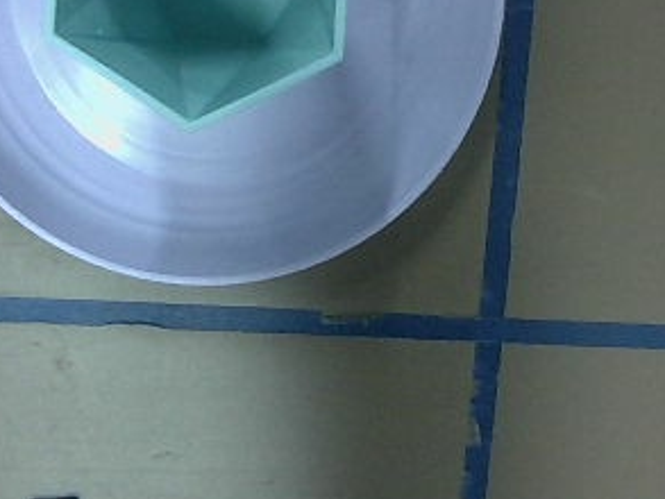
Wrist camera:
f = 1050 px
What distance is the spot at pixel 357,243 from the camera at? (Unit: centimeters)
36.2
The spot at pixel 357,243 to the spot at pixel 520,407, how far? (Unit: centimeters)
10.0
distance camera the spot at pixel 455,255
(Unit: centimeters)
39.2
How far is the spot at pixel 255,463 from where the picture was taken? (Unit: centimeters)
41.0
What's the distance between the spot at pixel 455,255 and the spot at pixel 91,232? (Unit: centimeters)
13.2
